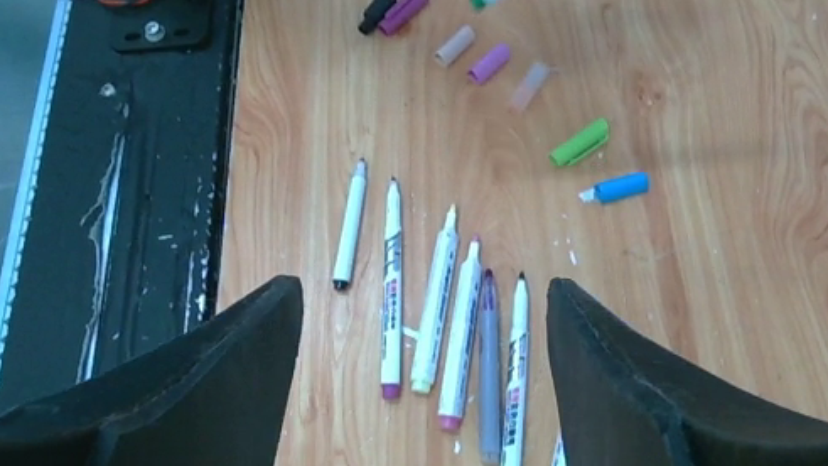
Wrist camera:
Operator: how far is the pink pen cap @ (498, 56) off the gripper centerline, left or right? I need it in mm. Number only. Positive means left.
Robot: -38
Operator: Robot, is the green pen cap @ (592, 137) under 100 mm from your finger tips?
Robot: nope
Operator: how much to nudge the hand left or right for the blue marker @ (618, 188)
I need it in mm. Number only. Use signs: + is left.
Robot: -107
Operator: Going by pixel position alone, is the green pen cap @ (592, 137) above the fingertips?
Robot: yep
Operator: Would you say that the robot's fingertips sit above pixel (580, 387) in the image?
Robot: yep
